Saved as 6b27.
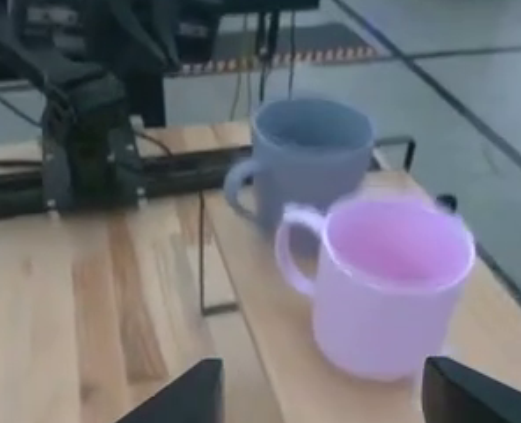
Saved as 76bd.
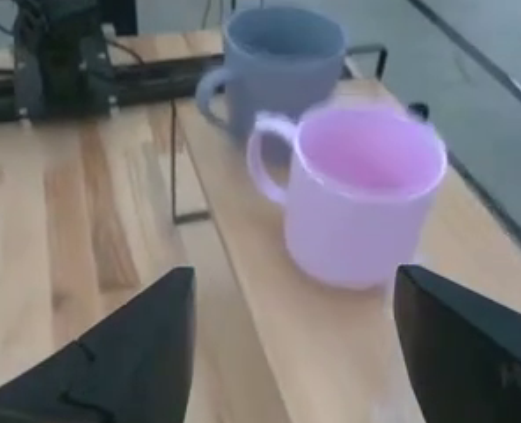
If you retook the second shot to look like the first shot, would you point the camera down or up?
up
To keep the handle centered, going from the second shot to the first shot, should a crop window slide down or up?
down
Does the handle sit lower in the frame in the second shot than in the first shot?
no
